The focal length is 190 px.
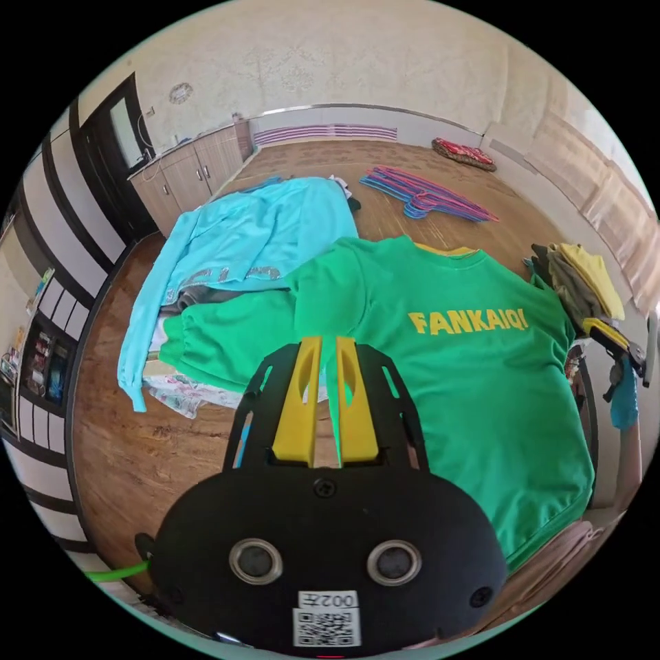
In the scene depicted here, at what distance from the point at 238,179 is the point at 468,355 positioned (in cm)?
139.4

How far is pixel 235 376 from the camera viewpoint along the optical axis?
0.32 meters

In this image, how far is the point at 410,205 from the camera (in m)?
0.52

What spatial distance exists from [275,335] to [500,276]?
560 millimetres

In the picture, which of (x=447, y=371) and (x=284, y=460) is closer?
(x=284, y=460)

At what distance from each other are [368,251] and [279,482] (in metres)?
0.40

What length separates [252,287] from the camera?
37.1 cm

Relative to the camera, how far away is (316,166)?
0.85 m

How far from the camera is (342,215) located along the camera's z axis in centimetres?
45.0

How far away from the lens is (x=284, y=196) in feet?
1.64

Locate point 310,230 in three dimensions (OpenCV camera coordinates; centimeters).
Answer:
(-5.5, -24.1, 40.5)

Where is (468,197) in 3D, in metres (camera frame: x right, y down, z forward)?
(0.693, -0.713, 0.704)

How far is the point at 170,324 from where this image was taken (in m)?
0.33

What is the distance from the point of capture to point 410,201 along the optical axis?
19.99 inches

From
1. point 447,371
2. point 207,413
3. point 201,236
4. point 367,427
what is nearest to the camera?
point 367,427

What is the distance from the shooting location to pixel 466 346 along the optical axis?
1.055 feet

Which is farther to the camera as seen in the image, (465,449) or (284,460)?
(465,449)

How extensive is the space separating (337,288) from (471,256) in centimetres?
39.6

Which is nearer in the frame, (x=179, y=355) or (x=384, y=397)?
(x=384, y=397)

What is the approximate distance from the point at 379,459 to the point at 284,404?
4.4 cm

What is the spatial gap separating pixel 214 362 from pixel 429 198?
0.77 metres

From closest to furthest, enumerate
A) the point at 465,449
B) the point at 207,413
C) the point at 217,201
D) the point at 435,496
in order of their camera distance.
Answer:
1. the point at 435,496
2. the point at 465,449
3. the point at 217,201
4. the point at 207,413

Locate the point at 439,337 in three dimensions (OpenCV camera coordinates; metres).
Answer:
(0.197, 0.002, 0.331)
